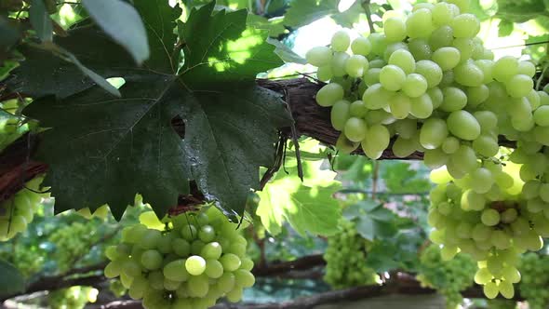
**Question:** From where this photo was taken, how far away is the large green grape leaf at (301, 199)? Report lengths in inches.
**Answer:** 42.0 in, roughly.

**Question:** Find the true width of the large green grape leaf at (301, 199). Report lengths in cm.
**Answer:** My estimate is 11.0 cm.

